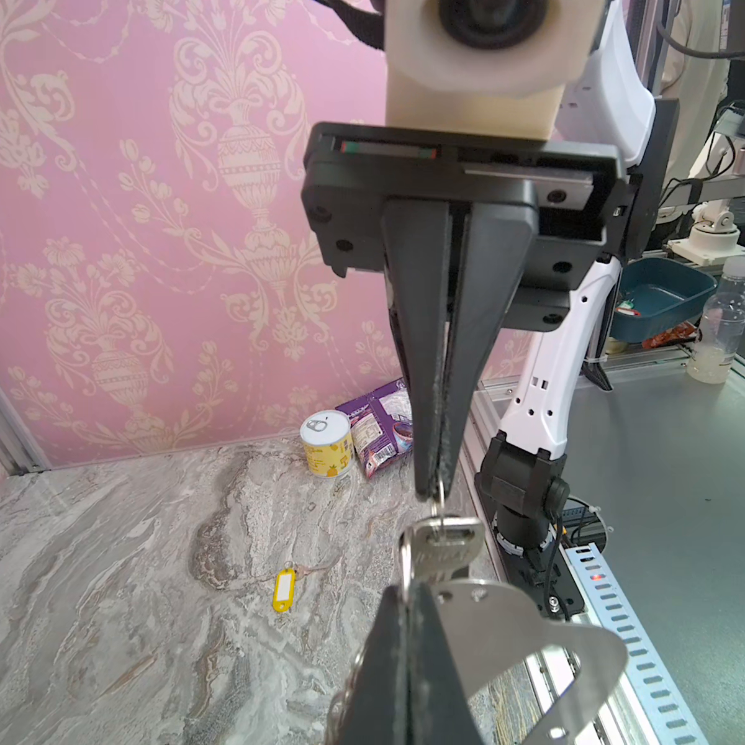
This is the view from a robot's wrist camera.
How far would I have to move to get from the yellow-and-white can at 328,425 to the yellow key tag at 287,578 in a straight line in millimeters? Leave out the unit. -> 203
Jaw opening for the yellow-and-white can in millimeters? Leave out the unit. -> 68
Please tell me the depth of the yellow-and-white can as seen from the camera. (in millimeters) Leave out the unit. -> 632
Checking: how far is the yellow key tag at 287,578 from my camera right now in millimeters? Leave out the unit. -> 500
